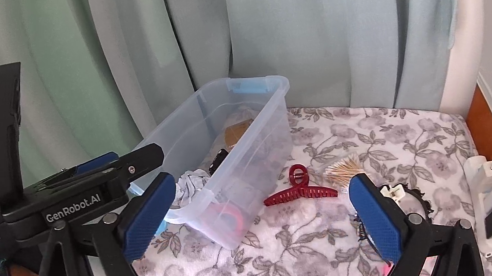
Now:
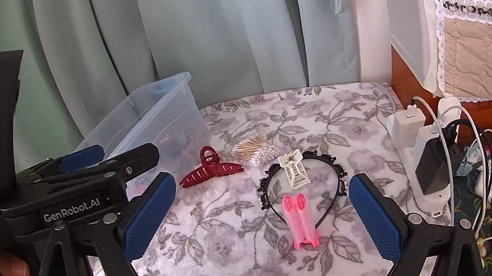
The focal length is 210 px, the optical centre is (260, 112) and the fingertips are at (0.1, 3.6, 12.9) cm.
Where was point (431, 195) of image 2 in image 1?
[490, 239]
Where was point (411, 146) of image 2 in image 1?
[484, 192]
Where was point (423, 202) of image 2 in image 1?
[483, 244]
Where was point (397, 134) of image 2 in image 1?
[480, 182]
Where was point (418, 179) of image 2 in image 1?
[485, 224]
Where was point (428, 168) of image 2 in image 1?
out of view
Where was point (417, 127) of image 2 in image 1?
out of view
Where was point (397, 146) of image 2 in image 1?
[472, 189]
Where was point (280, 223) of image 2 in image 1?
[374, 255]
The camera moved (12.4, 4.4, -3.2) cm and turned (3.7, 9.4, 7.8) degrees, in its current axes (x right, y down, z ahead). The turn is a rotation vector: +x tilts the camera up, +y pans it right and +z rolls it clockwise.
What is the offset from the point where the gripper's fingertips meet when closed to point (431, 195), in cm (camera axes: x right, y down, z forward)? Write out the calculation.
In image 1: (490, 239)
Lens distortion: too large to triangulate
Depth by eye ≈ 18.0 cm
Right of the camera ≈ 21.3 cm
Down from the camera ≈ 10.4 cm
Offset = (right, down, depth) − fingertips = (21.3, 10.4, 18.0) − (0.1, 3.6, 12.9) = (21.2, 6.8, 5.1) cm
Between the fingers? no
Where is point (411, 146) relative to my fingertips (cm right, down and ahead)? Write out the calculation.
In image 1: (484, 192)
Lens distortion: too large to triangulate
Depth by eye ≈ 24.8 cm
Right of the camera ≈ 22.3 cm
Down from the camera ≈ 5.0 cm
Offset = (right, down, depth) − fingertips = (22.3, 5.0, 24.8) − (0.1, 3.6, 12.9) = (22.2, 1.4, 11.9) cm
Between the fingers? no
